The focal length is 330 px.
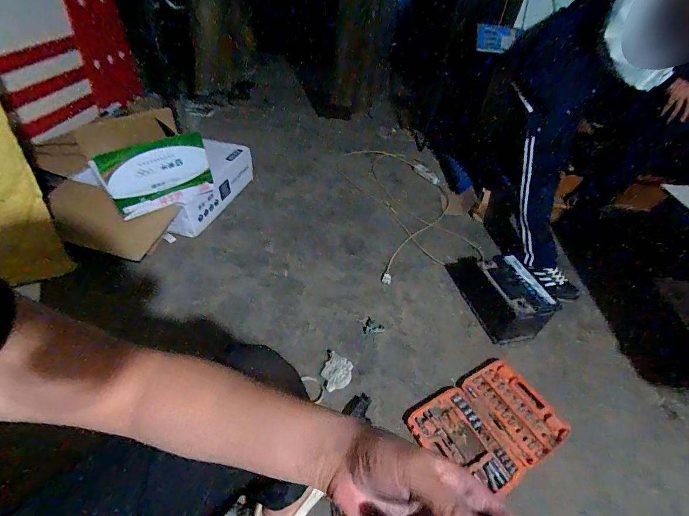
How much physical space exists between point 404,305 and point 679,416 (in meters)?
0.820

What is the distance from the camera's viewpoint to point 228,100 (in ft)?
7.424

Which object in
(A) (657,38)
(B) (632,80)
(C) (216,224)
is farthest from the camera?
(C) (216,224)

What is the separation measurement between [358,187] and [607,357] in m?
1.305

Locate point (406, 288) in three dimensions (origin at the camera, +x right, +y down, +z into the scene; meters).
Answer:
(0.232, 0.113, 1.231)

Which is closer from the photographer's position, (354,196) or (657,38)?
(657,38)

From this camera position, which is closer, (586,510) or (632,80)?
(586,510)

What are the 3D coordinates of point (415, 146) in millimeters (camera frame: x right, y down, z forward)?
(411, -644, 1887)

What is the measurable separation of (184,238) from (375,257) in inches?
31.08

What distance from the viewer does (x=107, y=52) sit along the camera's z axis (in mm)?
1872

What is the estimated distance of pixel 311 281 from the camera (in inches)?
49.10

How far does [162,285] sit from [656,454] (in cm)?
156.7

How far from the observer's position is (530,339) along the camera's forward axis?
1065mm

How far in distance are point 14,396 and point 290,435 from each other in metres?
0.193

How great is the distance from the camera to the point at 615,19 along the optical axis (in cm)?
90.7

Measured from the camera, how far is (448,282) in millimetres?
1259

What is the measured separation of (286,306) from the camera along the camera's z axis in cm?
114.0

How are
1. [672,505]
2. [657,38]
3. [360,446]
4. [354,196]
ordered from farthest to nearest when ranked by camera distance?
[354,196], [657,38], [672,505], [360,446]

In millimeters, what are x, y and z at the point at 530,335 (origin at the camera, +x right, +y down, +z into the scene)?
(605, 251, 1067)

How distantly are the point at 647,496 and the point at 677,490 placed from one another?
0.076 m

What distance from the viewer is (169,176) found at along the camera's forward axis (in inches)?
46.32

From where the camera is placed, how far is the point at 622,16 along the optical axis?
0.896 metres

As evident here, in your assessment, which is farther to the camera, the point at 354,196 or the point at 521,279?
the point at 354,196
